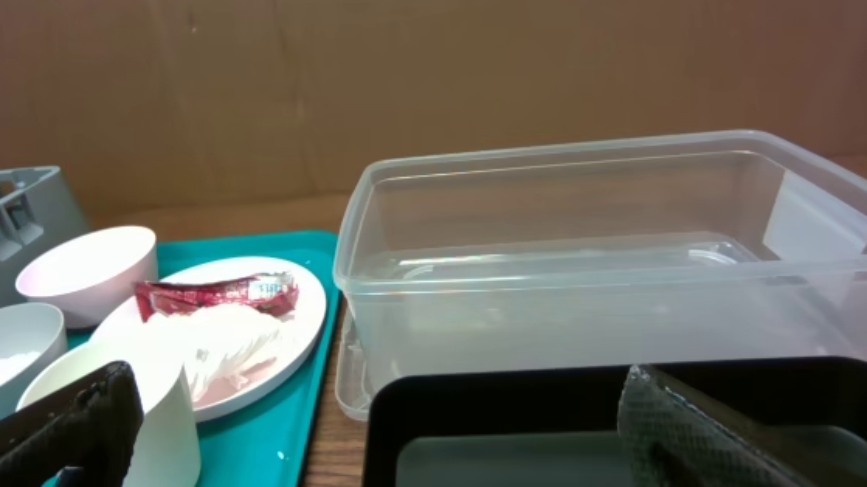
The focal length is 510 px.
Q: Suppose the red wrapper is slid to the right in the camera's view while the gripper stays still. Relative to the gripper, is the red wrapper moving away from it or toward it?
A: toward it
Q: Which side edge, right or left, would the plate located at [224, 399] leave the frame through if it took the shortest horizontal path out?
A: left
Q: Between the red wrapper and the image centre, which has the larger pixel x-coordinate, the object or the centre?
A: the centre
